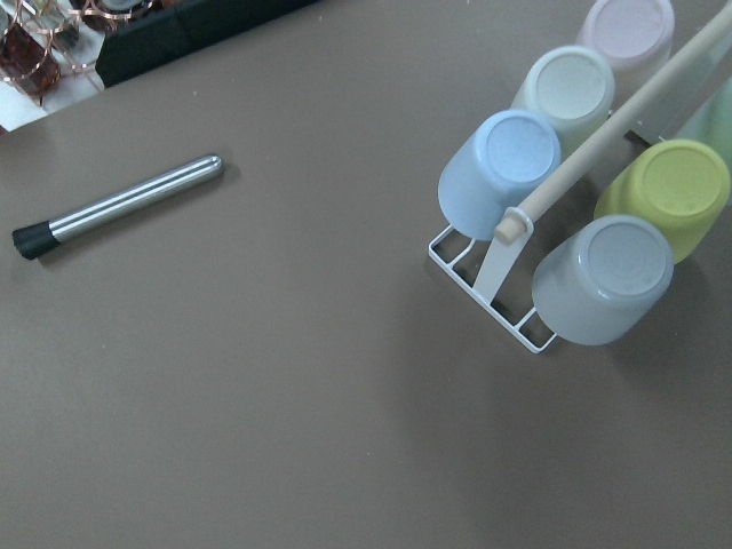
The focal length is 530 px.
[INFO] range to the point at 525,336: 455 millimeters
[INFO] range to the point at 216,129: 551 millimeters
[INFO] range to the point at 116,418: 465 millimeters
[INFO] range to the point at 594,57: 346 millimeters
